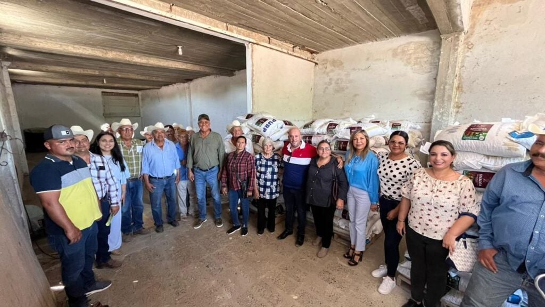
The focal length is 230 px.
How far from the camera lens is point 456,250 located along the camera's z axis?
1629 mm

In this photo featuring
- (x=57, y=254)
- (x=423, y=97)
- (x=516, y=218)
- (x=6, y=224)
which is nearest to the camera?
(x=516, y=218)

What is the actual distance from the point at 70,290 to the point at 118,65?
598 centimetres

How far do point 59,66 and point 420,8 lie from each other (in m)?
8.22

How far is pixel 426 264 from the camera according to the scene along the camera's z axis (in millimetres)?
1785

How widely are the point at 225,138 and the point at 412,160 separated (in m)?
2.66

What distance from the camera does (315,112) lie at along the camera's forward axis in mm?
5484

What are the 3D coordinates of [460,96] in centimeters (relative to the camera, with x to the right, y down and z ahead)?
(298, -91, 363)

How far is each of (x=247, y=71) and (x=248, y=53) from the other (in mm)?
319

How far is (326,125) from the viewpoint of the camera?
324 cm

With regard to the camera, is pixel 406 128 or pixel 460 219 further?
pixel 406 128

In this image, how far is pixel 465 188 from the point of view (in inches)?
62.7

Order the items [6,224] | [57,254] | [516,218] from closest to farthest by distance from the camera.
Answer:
[516,218], [6,224], [57,254]

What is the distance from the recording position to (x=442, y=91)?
368 centimetres

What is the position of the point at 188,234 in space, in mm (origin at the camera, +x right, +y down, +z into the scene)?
(-1162, 1118, 3162)

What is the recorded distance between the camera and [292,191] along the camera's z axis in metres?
2.85

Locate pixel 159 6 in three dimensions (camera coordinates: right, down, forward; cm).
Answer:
(-139, -182, 284)

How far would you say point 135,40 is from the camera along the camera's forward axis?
13.5ft

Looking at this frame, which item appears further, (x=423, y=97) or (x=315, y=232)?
(x=423, y=97)

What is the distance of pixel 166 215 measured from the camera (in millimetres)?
3842

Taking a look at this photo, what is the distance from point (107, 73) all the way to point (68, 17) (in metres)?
4.46

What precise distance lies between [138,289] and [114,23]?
354 centimetres
